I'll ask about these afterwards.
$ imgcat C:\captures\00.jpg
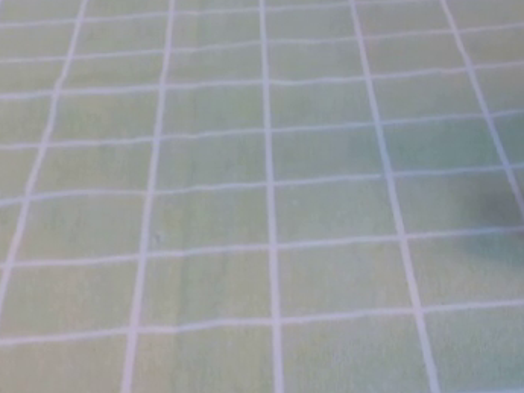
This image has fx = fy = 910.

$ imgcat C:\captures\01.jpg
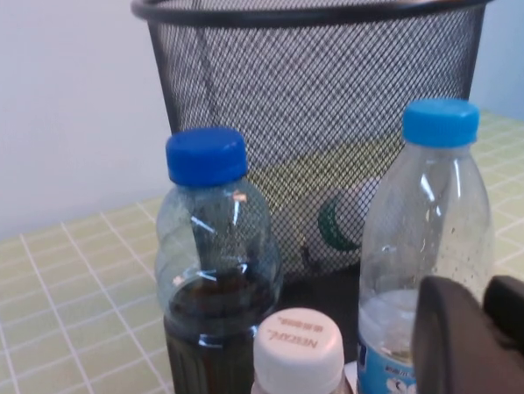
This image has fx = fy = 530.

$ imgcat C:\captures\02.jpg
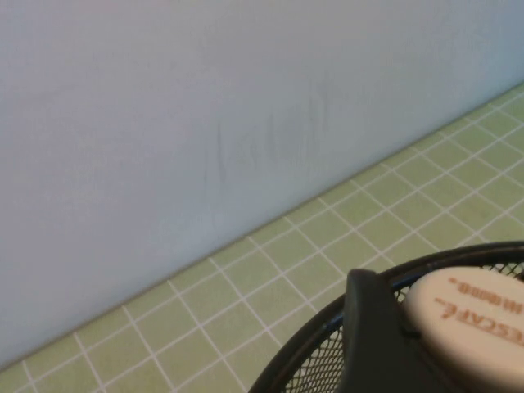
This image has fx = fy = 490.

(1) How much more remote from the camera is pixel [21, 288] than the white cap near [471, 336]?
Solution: 30.3 cm
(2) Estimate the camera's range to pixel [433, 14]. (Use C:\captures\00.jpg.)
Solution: 47.5 cm
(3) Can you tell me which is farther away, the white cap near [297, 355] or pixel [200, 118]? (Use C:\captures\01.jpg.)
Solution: pixel [200, 118]
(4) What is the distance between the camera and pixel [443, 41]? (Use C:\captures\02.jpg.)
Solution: 50.4 cm
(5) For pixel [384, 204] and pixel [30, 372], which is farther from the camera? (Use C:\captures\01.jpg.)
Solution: pixel [30, 372]
